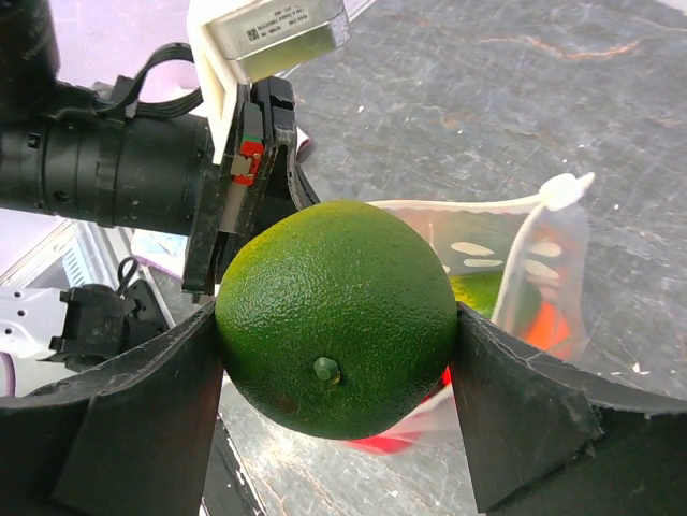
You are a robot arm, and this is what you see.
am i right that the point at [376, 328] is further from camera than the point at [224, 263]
No
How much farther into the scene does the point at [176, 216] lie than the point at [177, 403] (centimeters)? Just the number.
9.0
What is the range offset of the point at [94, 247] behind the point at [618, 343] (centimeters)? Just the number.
27.2
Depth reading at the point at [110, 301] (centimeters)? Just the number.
44.9
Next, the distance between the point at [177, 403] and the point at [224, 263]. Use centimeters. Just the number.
10.9
